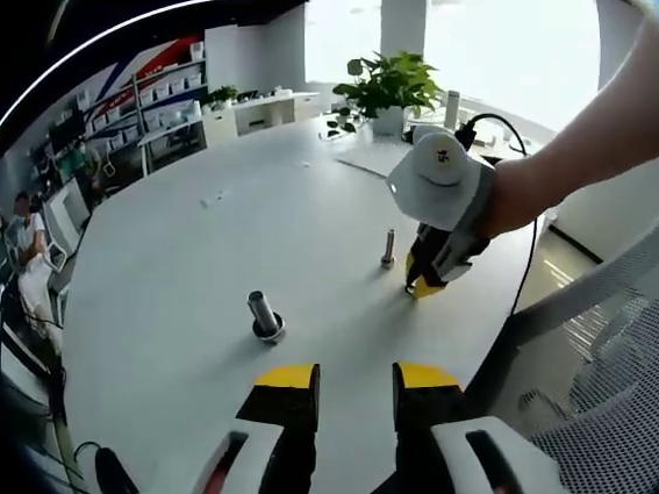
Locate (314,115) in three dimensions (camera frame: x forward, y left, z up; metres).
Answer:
(3.198, 0.253, 1.895)

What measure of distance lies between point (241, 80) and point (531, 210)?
604.3 centimetres

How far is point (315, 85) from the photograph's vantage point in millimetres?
3678

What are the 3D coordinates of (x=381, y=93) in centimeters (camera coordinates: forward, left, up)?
(75.2, -17.5, 55.8)

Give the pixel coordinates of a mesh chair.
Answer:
(614, 357)

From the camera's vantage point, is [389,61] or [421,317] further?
[389,61]

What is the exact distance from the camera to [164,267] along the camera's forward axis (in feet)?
1.210

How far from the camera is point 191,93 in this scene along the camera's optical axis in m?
3.913

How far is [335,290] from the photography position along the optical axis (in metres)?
0.315

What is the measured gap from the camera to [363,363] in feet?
0.770

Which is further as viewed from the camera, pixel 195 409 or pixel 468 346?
pixel 468 346

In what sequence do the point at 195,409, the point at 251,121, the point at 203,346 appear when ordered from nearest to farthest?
the point at 195,409
the point at 203,346
the point at 251,121

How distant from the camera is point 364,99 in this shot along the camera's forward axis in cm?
79.2

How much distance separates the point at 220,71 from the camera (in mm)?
3983

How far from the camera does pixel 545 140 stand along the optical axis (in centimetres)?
145.0

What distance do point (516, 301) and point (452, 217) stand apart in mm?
218

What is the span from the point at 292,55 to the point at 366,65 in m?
4.322

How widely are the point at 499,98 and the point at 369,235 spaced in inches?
96.59
